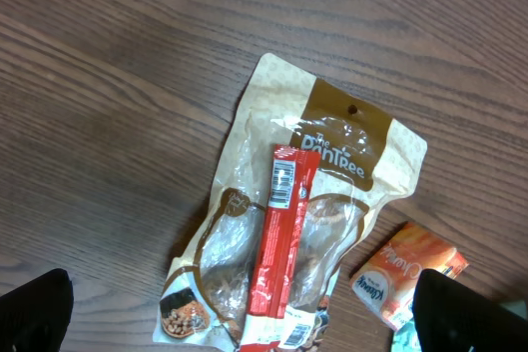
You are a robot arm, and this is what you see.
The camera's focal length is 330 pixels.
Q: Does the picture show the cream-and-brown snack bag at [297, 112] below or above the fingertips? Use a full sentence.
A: The cream-and-brown snack bag at [297, 112] appears above the fingertips in the picture.
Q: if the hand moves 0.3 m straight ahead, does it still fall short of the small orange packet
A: no
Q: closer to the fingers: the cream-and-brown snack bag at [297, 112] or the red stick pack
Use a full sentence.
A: Comparing distances from the fingertips to the cream-and-brown snack bag at [297, 112] and to the red stick pack, the shorter one belongs to the red stick pack.
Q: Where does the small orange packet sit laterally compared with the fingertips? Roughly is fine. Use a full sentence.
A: The arm's lateral step to align the jaws with the small orange packet is 0.14 m right.
